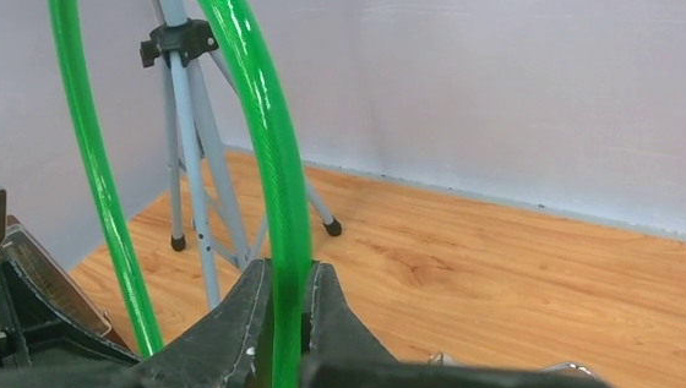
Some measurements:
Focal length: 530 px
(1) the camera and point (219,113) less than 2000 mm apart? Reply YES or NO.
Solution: YES
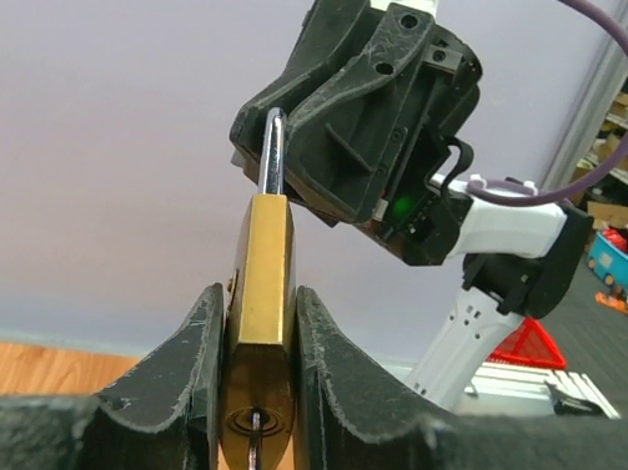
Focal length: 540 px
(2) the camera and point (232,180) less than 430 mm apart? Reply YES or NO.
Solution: NO
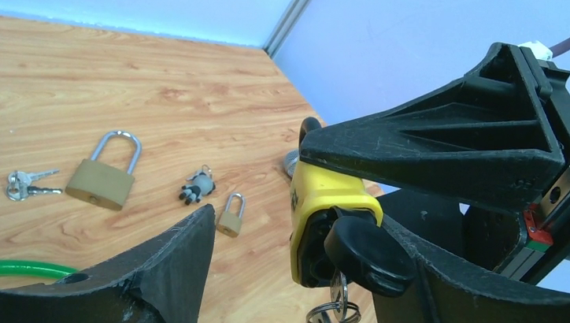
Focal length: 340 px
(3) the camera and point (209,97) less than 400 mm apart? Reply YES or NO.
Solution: NO
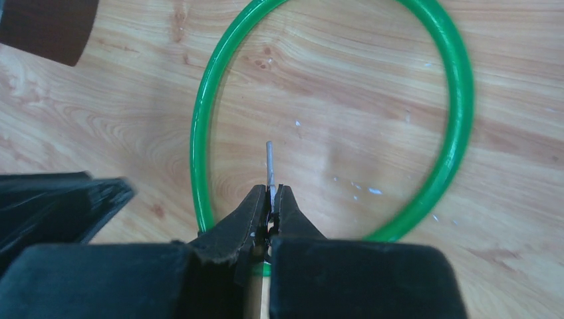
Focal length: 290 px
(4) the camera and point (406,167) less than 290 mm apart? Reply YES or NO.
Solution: YES
